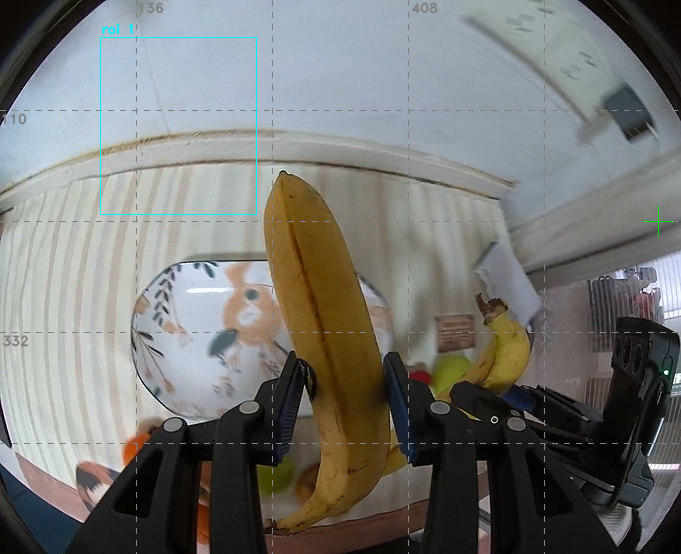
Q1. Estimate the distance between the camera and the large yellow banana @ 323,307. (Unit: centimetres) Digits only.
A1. 9.4

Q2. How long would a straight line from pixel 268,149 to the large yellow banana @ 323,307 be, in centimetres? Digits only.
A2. 27.4

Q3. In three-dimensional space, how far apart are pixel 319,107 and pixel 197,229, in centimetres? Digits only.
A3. 19.6

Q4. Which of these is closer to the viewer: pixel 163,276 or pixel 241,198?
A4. pixel 163,276

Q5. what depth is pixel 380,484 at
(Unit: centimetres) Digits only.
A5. 26.7

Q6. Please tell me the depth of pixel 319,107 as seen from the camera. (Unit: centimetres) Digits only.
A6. 23.6

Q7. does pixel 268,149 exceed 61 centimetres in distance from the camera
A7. no

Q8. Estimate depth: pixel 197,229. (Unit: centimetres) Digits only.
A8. 26.5

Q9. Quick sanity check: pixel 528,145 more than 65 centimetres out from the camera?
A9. no

